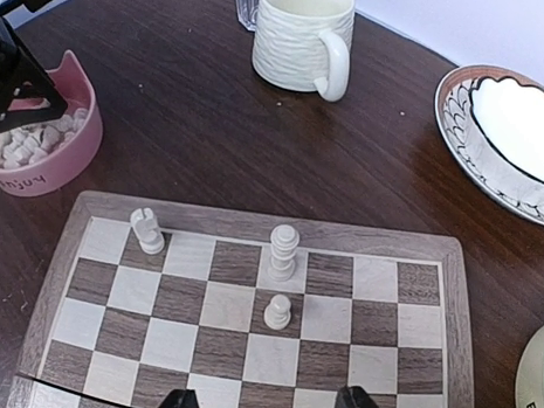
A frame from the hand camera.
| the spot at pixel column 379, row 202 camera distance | 31.5 centimeters. |
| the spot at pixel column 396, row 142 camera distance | 35.4 centimeters. |
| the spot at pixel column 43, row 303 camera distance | 22.7 centimeters. |
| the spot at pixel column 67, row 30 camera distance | 44.3 centimeters. |
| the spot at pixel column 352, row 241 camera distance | 26.7 centimeters. |
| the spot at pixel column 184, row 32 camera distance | 43.7 centimeters. |
